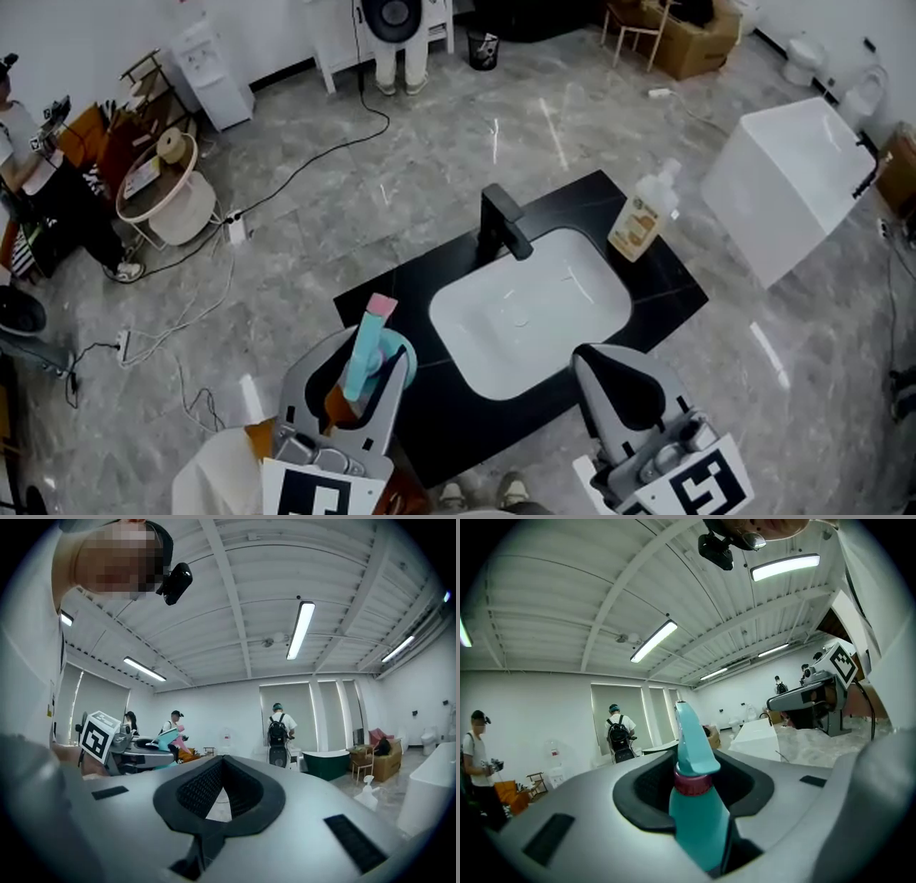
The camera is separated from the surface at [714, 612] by 158 centimetres.
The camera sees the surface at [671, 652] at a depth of 222 centimetres.
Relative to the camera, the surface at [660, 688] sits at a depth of 403 centimetres.
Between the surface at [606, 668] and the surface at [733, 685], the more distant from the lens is the surface at [733, 685].
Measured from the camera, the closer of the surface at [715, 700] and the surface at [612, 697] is the surface at [612, 697].
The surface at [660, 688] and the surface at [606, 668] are 209 centimetres apart.
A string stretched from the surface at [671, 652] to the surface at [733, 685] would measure 360 centimetres.
